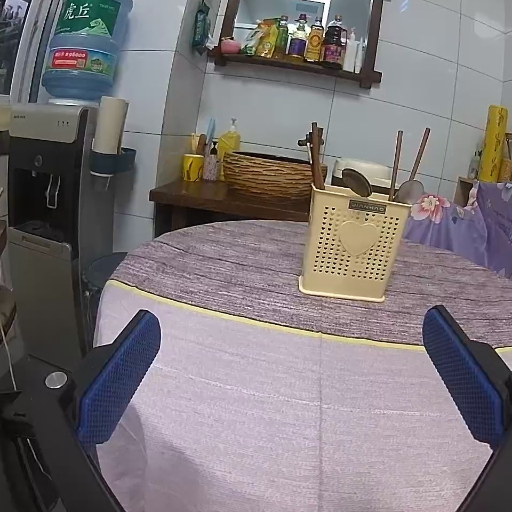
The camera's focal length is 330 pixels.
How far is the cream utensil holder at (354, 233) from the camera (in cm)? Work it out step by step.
Real span: about 13.0 cm
Opposite edges: (307, 238), (396, 251)
Apparent span = sqrt((396 - 307)^2 + (251 - 238)^2) = 90 px
Distance = focal length * real span / apparent span = 330 * 13.0 / 90 = 47.7 cm
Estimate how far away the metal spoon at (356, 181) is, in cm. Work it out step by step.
Real span: about 5.1 cm
Opposite edges: (343, 168), (370, 195)
Apparent span = sqrt((370 - 343)^2 + (195 - 168)^2) = 38 px
Distance = focal length * real span / apparent span = 330 * 5.1 / 38 = 44.3 cm
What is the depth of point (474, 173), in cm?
139.2
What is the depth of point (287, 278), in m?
0.508
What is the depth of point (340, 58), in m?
1.236
